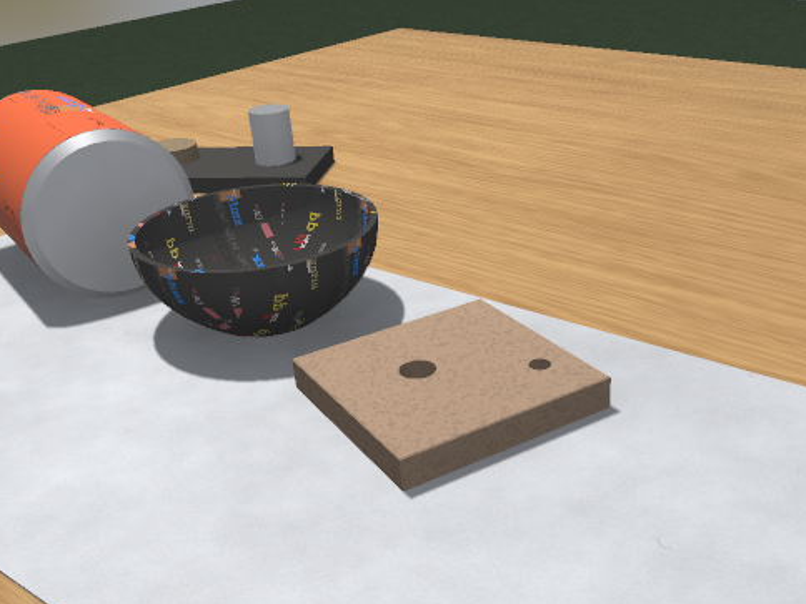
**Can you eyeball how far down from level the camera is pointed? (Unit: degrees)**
25

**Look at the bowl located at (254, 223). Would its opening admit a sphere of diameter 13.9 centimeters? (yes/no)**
no

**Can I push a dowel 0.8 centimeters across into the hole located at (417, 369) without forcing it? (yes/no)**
yes

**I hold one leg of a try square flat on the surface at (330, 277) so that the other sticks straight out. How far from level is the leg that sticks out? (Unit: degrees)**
15

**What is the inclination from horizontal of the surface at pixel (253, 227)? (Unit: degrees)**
64

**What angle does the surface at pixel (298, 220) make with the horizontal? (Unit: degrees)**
66

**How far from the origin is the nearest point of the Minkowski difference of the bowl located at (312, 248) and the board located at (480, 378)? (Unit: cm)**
2.4

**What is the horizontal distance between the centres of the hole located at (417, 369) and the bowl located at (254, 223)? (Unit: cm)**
10.3

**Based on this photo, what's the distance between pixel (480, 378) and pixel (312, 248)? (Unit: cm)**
14.1

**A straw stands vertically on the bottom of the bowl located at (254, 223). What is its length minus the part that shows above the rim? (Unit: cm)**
3.7

